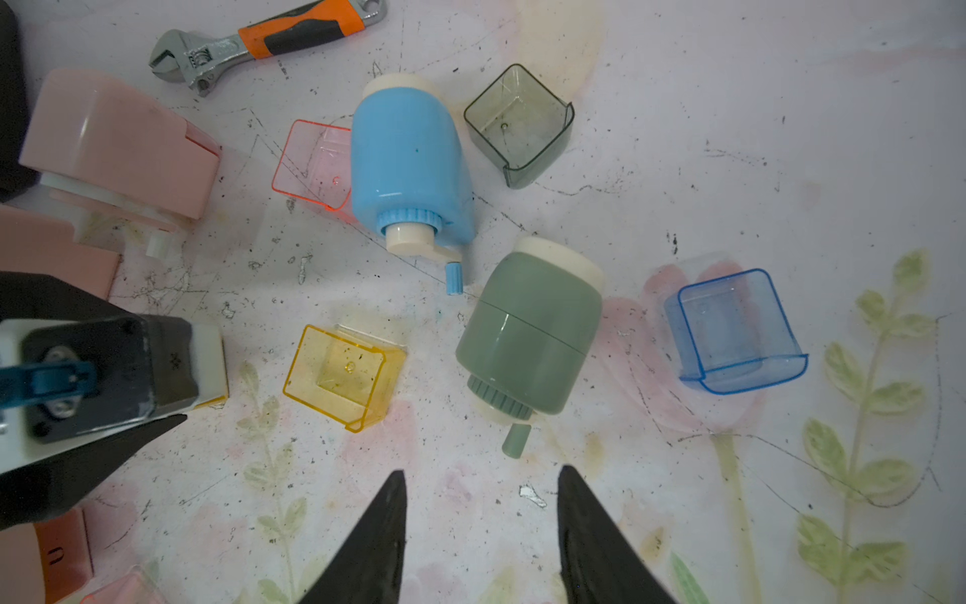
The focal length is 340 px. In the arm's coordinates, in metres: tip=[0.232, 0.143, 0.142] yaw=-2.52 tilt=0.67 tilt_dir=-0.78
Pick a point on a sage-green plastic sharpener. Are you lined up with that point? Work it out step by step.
Sage-green plastic sharpener: pixel (531, 328)
Going straight down, the gripper lands at: (505, 419)
Gap right in the image ≈ 0.015 m
Gap up in the image ≈ 0.046 m
Image right, in the arm's axes = (cos(yaw), sin(yaw)) = (cos(-2.52), sin(-2.52)) = (-0.813, -0.582)
Image up, in the arm's axes = (-sin(yaw), cos(yaw)) = (0.582, -0.813)
Move = gap right · image right + gap up · image up = 0.015 · (-0.813, -0.582) + 0.046 · (0.582, -0.813) = (0.015, -0.046) m
Target = tip + move = (0.232, 0.143) + (0.015, -0.046) = (0.247, 0.097) m
Length of the move = √(0.015² + (-0.046)²) = 0.048 m
Lined up (within 0.02 m)? 0.048 ≥ 0.02, so no
